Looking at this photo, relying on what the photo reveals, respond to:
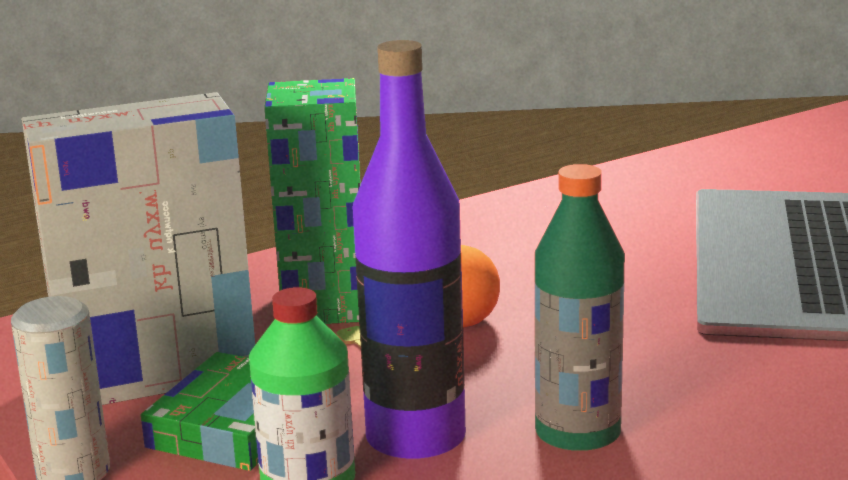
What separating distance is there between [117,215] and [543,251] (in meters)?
0.327

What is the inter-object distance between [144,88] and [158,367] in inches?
129.14

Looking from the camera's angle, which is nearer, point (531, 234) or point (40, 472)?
point (40, 472)

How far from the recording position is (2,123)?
14.261ft

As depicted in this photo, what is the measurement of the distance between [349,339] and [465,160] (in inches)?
109.47

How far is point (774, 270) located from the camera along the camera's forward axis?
4.302 feet

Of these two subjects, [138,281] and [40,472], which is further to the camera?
[138,281]

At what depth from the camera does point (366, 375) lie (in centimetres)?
105.3

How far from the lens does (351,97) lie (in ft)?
3.947

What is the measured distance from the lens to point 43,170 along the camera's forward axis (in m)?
1.062

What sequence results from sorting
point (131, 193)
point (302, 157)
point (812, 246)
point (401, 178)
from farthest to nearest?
point (812, 246) > point (302, 157) > point (131, 193) > point (401, 178)

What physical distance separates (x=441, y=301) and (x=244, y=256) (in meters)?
0.201

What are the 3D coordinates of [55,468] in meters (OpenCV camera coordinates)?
(-0.261, 0.162, 1.019)

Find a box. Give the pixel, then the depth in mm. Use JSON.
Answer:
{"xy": [207, 415], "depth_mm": 1065}

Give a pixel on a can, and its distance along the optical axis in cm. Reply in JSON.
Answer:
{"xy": [61, 389], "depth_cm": 99.5}

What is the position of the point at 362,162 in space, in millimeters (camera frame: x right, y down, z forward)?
(-171, -216, 4004)

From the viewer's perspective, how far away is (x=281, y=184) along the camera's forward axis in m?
1.215

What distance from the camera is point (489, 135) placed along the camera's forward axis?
4.180 meters

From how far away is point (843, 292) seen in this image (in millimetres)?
1264
